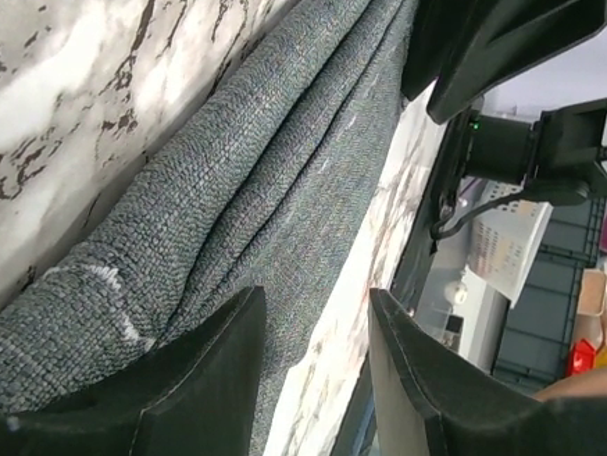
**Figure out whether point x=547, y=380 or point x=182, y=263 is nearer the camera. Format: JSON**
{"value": "point x=182, y=263"}

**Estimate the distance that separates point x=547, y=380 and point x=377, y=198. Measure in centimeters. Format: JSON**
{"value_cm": 229.0}

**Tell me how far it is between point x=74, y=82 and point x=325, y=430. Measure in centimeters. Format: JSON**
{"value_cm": 26.8}

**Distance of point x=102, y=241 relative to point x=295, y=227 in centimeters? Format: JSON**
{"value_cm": 6.7}

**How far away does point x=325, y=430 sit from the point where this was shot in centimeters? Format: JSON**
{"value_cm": 31.3}

